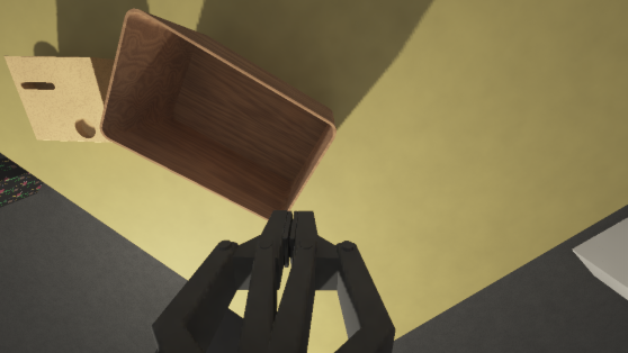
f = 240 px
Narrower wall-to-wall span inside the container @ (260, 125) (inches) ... 5.8
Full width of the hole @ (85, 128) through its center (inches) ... 1.2
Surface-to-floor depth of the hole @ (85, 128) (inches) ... 0.4
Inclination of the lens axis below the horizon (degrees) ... 68
